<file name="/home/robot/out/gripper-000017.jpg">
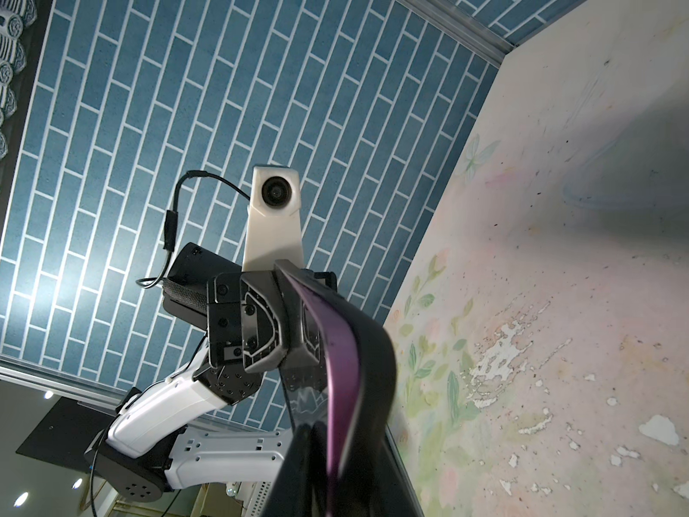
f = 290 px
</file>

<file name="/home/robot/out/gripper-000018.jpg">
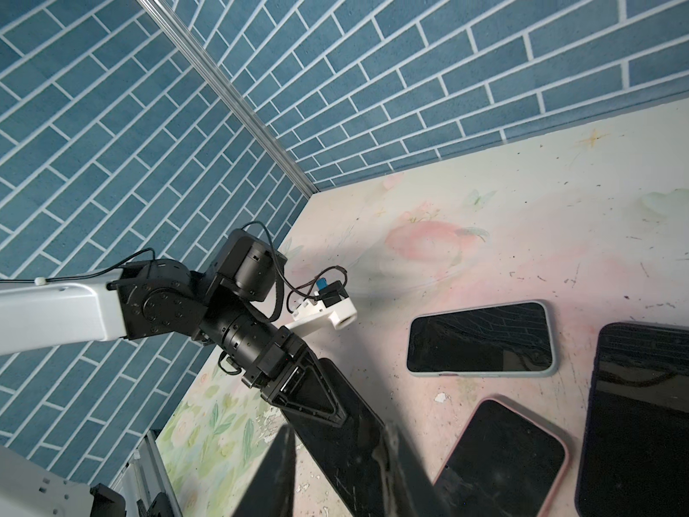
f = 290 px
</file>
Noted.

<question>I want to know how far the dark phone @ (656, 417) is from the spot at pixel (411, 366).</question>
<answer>0.197 m</answer>
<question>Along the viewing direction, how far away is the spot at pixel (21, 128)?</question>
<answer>0.515 m</answer>
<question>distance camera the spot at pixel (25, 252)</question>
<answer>0.516 m</answer>
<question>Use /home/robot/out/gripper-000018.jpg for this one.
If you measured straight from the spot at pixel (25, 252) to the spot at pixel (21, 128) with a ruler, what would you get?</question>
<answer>0.209 m</answer>
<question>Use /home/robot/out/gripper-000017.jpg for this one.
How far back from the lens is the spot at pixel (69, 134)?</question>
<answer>0.565 m</answer>
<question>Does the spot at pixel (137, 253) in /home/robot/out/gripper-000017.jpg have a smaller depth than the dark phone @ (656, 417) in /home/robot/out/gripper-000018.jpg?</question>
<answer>no</answer>
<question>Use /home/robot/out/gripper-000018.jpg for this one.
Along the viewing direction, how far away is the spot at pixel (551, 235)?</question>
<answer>0.357 m</answer>
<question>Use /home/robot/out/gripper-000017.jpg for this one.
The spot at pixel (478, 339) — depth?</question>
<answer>0.402 m</answer>
